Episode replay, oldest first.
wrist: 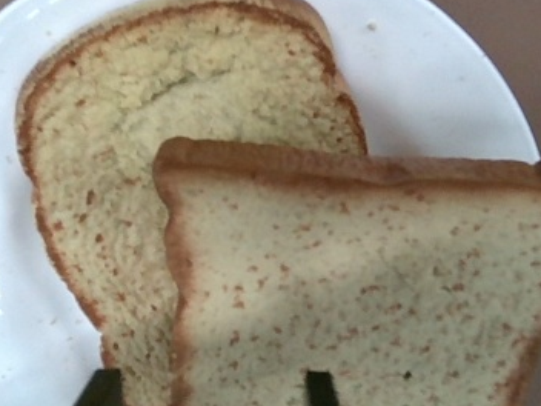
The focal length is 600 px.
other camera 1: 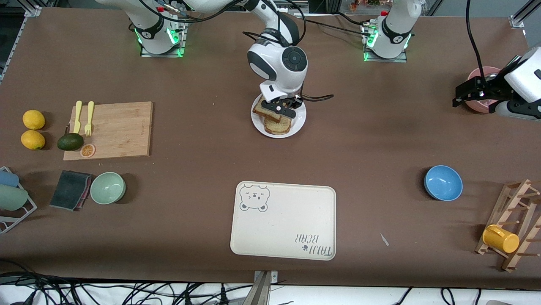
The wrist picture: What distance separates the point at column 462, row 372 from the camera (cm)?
18.2

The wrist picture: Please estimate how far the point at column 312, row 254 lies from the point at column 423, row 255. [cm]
3.1

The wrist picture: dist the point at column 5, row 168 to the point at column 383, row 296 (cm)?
12.3

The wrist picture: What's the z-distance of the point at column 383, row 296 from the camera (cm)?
17.0

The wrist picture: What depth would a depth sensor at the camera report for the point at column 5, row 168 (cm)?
18.6

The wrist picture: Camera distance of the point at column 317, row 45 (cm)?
17.5

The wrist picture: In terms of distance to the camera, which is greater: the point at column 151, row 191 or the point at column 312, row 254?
point at column 151, row 191

